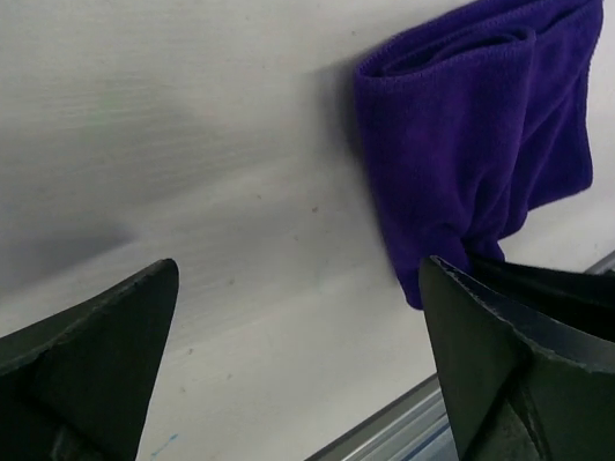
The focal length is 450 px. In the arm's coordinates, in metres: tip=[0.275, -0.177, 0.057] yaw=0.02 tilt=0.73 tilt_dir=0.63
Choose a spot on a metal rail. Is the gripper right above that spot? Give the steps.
Metal rail: at (409, 415)
Where the gripper would land: (232, 205)
Gap right in the image ≈ 0.137 m
Gap up in the image ≈ -0.240 m
Image right, in the arm's axes = (cos(yaw), sin(yaw)) = (cos(0.02), sin(0.02)) = (1.000, 0.020)
Image up, in the arm's axes = (-sin(yaw), cos(yaw)) = (-0.020, 1.000)
Move = gap right × image right + gap up × image up = 0.137 × (1.000, 0.020) + (-0.240) × (-0.020, 1.000) = (0.142, -0.237) m
Goal = tip + move = (0.275, -0.177) + (0.142, -0.237) = (0.417, -0.414) m
Length of the move = √(0.142² + (-0.237)²) = 0.276 m
Lined up (within 0.02 m)? 0.276 ≥ 0.02, so no
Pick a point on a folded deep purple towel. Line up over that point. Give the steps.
Folded deep purple towel: at (479, 126)
Where the gripper would land: (232, 205)
Gap right in the image ≈ 0.102 m
Gap up in the image ≈ 0.024 m
Image right, in the arm's axes = (cos(yaw), sin(yaw)) = (cos(0.02), sin(0.02)) = (1.000, 0.020)
Image up, in the arm's axes = (-sin(yaw), cos(yaw)) = (-0.020, 1.000)
Move = gap right × image right + gap up × image up = 0.102 × (1.000, 0.020) + 0.024 × (-0.020, 1.000) = (0.102, 0.026) m
Goal = tip + move = (0.275, -0.177) + (0.102, 0.026) = (0.377, -0.151) m
Length of the move = √(0.102² + 0.026²) = 0.105 m
Lined up before the move (within 0.02 m)? 0.105 ≥ 0.02, so no
